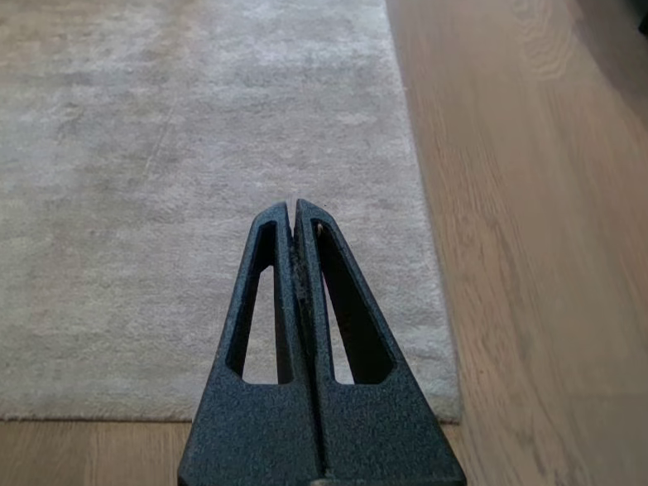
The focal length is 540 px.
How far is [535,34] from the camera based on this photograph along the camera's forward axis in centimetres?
120.0

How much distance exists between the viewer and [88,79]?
0.99 m

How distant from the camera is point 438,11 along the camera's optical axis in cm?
121.6

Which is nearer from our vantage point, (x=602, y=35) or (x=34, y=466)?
(x=34, y=466)

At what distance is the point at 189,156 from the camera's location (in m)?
0.91

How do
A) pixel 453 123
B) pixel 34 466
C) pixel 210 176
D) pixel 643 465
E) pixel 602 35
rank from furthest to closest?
pixel 602 35 → pixel 453 123 → pixel 210 176 → pixel 643 465 → pixel 34 466

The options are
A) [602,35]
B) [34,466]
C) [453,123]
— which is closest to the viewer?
[34,466]

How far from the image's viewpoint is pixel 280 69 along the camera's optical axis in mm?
1056

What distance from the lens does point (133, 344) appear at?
72.2cm

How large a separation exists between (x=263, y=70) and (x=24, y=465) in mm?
795

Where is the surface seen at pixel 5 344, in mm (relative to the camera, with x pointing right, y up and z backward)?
(-449, -143, -697)

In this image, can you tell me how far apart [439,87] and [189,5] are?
1.843 feet

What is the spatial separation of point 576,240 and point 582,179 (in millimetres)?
134

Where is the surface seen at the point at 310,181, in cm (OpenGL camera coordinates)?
(-2.6, 10.2, -91.0)

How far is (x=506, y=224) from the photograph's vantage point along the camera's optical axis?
91.4 centimetres

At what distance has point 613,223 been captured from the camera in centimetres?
93.9

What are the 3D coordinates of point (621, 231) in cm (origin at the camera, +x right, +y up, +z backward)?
(46.7, 1.8, -93.2)

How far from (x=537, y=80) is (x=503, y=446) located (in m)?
0.72

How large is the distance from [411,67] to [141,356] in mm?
766

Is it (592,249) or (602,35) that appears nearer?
(592,249)

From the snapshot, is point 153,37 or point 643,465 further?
point 153,37

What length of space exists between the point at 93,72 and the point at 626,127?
3.303 ft

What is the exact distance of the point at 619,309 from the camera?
33.45 inches
